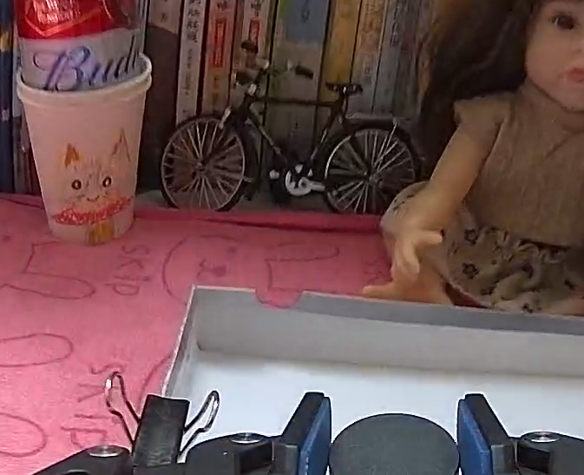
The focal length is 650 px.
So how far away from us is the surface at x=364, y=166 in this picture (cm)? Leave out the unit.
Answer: 41.8
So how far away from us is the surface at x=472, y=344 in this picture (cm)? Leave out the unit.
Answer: 28.8
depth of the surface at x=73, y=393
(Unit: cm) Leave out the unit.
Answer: 26.1
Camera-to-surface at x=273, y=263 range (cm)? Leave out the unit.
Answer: 37.3
